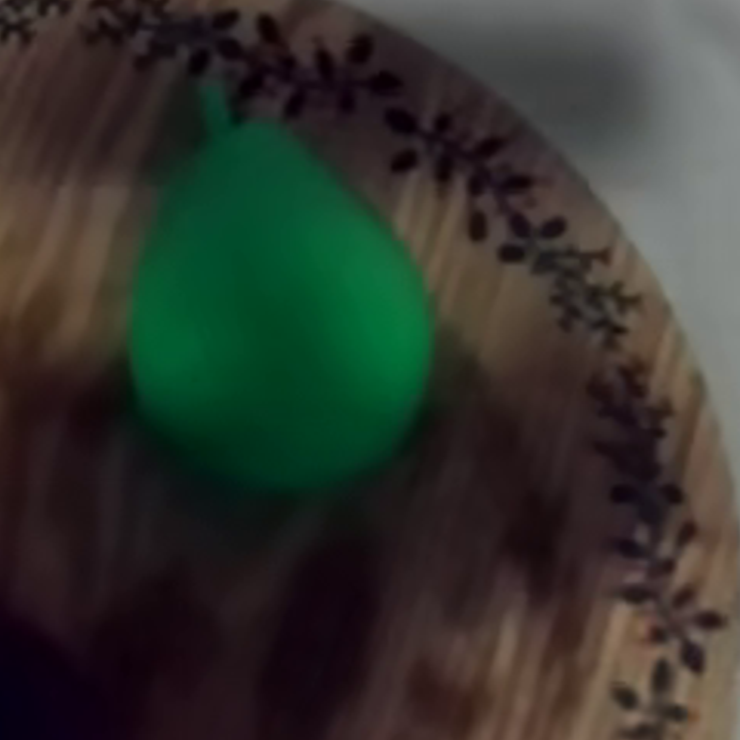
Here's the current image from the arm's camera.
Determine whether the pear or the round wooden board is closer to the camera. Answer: It's the pear.
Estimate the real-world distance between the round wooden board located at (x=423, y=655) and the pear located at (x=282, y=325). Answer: Just about 9.3 cm.
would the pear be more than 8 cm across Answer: No.
